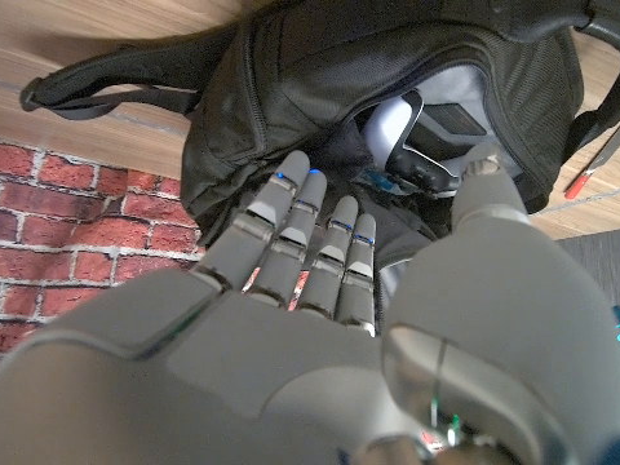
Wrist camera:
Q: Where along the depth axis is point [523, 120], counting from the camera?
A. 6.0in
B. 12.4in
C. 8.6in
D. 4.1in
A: C
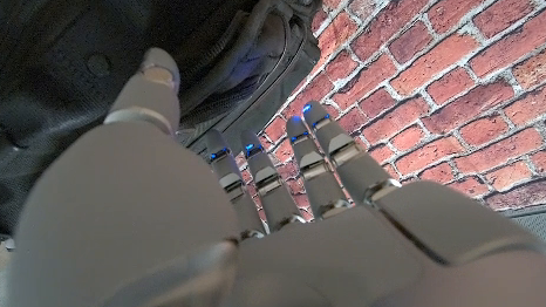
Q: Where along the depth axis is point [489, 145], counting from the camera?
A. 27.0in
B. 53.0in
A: A
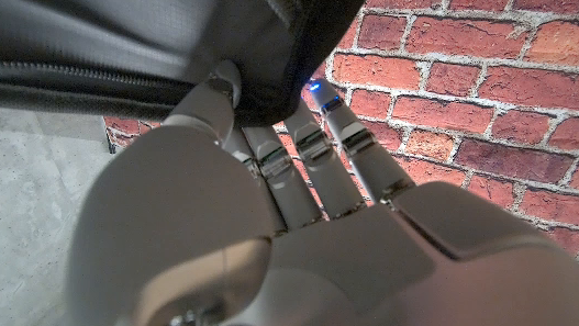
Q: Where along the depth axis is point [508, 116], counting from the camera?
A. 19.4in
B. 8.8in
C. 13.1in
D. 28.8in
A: A
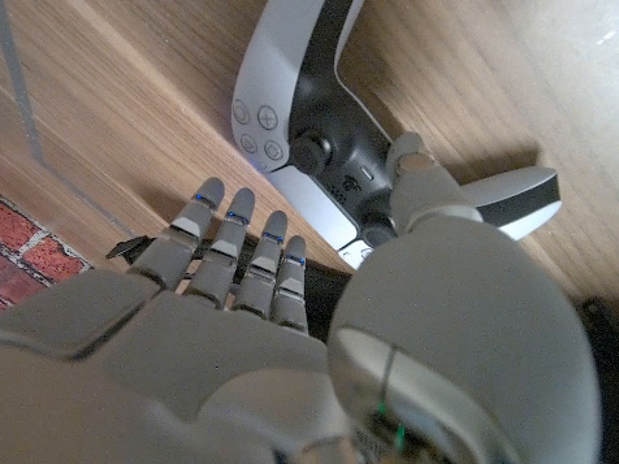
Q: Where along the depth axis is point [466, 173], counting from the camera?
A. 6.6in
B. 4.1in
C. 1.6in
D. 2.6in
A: A
